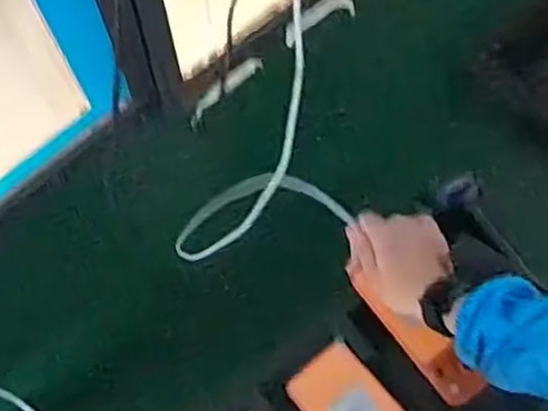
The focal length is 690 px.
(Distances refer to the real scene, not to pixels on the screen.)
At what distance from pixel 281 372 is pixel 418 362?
135mm

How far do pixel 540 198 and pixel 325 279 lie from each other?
31.8cm

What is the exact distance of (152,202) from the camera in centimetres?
69.2

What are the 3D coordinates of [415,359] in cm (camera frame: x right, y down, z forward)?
(13.7, 15.0, 67.2)

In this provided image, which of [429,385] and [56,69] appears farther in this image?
[429,385]

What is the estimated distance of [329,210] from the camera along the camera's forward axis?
2.327 ft

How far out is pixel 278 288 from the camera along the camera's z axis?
70.3 centimetres

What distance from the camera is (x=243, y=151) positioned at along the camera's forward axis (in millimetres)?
689

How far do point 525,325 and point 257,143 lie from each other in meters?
0.301

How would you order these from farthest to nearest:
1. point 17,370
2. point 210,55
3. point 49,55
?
point 17,370 > point 210,55 > point 49,55

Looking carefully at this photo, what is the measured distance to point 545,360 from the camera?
521 millimetres

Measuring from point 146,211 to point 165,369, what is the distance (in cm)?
16.0

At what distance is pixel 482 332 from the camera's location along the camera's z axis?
568 millimetres

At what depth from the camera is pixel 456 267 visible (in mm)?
651

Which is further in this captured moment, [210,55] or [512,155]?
[512,155]

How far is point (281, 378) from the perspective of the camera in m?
0.682

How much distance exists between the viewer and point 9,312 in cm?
67.1

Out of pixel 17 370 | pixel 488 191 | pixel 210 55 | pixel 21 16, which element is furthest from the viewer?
pixel 488 191

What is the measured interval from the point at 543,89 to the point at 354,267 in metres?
0.406

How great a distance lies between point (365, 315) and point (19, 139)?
16.19 inches

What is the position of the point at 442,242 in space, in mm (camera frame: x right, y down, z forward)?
(166, 36, 687)

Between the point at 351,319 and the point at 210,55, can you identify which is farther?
the point at 351,319

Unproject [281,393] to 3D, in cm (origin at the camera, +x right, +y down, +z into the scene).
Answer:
(0.7, 18.6, 67.8)
